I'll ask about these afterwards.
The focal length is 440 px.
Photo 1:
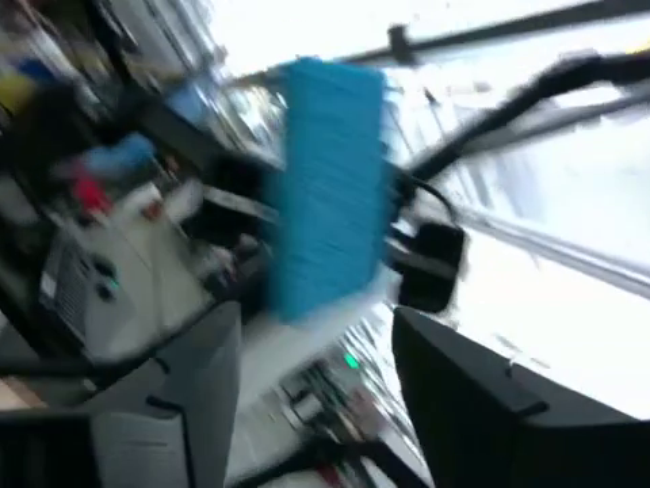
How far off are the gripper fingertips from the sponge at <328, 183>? 8.3 cm.
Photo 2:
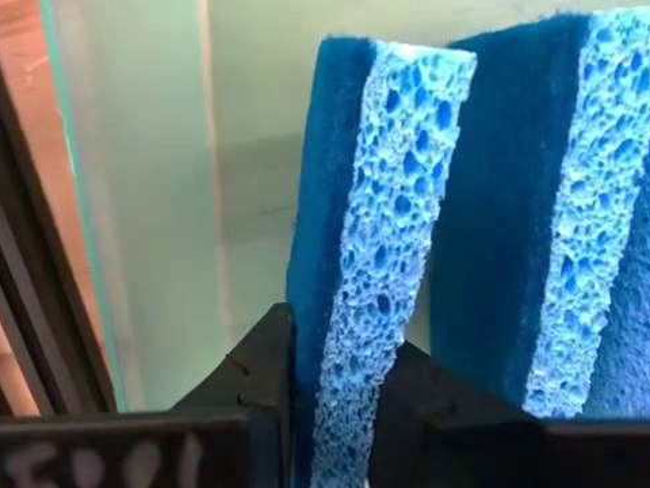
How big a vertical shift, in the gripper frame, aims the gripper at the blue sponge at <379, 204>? 4.0 cm up.
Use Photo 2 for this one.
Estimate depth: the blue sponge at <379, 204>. 6.4 cm.
